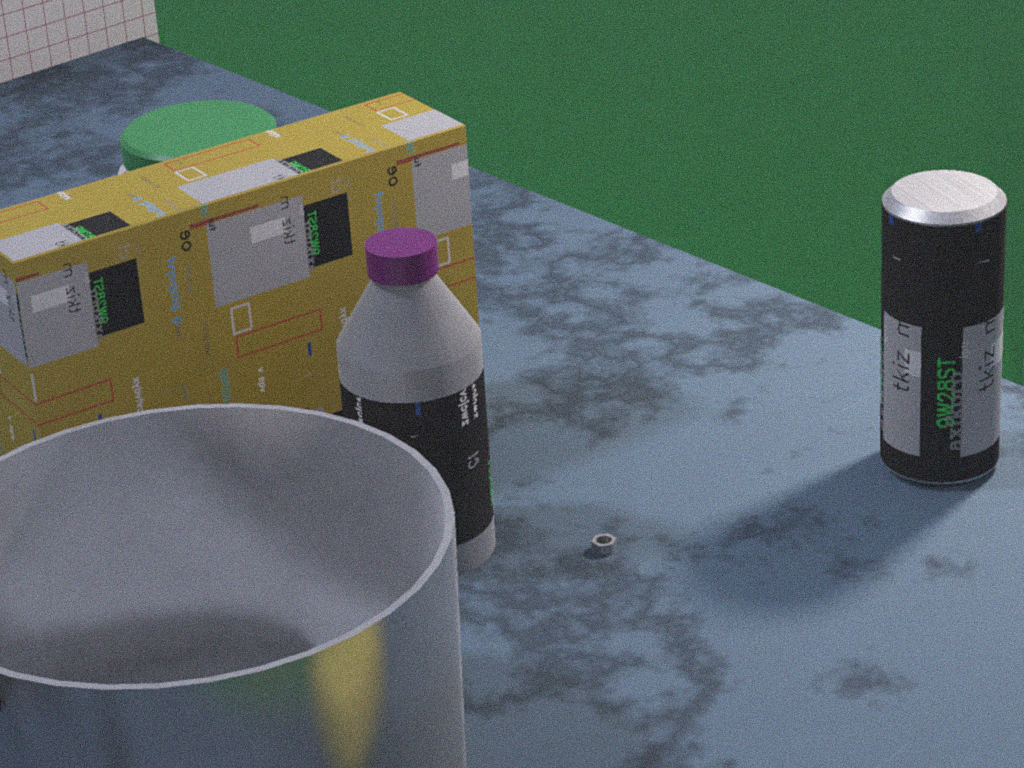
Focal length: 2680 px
The can at column 941, row 327 — depth? No need to be exact.
115 centimeters
The nut at column 604, row 544 — depth? No need to be exact.
116 centimeters
The surface at column 873, row 519 — depth? No need to be exact.
117 centimeters
